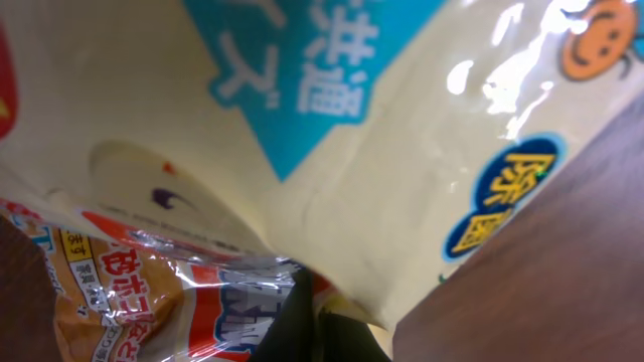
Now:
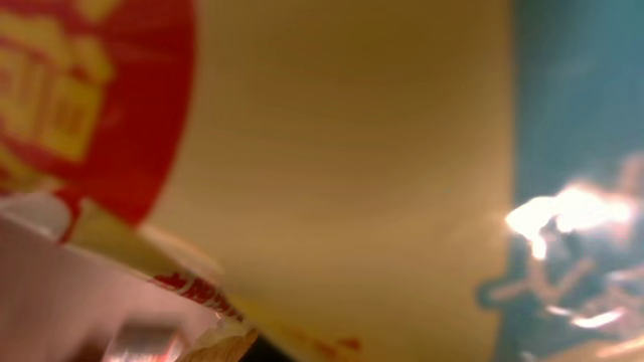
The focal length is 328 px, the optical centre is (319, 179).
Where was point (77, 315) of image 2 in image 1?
out of view
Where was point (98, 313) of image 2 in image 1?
out of view
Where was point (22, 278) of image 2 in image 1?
out of view
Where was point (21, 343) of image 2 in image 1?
out of view
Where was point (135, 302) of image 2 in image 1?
out of view
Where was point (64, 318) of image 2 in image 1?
out of view
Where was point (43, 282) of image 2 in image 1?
out of view
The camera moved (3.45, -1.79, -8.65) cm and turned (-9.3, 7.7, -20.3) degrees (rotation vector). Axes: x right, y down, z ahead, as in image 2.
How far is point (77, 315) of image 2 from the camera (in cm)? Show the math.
In image 1: out of view, so can't triangulate
Depth by eye: about 26.9 cm
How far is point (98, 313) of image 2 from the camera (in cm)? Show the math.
In image 1: out of view, so can't triangulate
Depth by eye: about 26.6 cm
